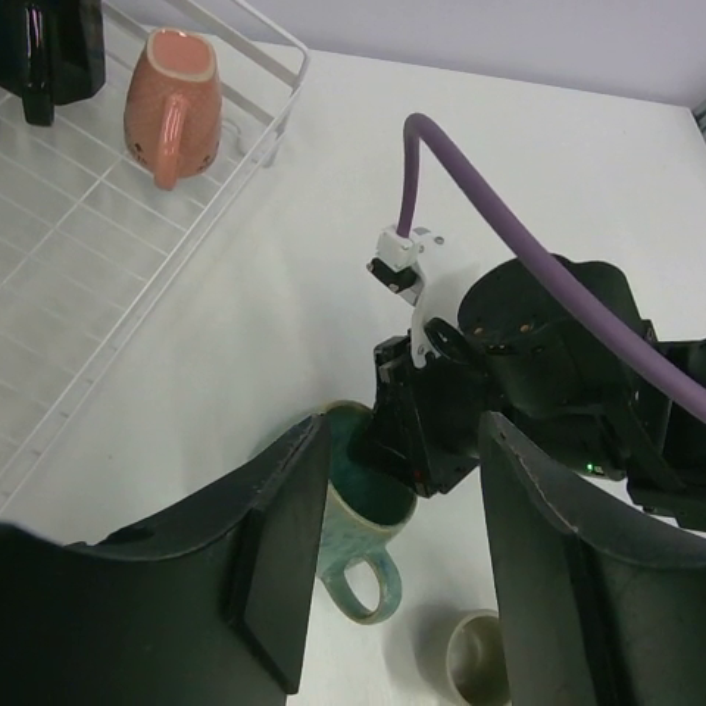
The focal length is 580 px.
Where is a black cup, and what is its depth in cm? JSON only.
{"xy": [43, 44], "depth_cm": 36.6}
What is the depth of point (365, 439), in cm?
38.1
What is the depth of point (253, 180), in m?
0.518
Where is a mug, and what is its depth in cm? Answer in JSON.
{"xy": [174, 96], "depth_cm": 37.3}
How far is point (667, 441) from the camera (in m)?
0.244
